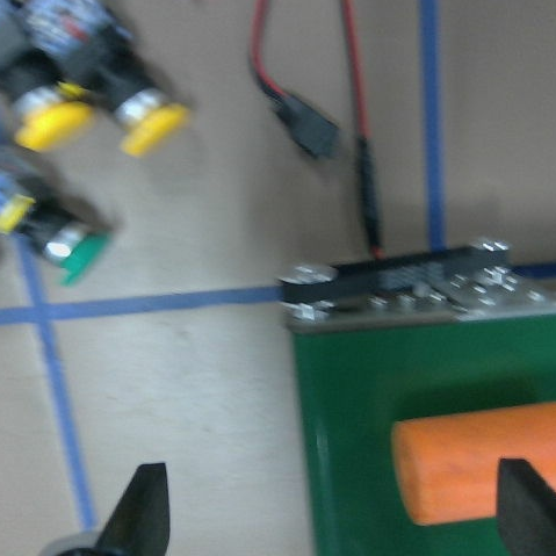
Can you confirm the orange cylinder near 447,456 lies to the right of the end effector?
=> yes
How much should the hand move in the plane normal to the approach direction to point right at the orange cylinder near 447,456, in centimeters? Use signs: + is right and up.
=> (6.0, -3.2)
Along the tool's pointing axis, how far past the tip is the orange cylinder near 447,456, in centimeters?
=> 8.0
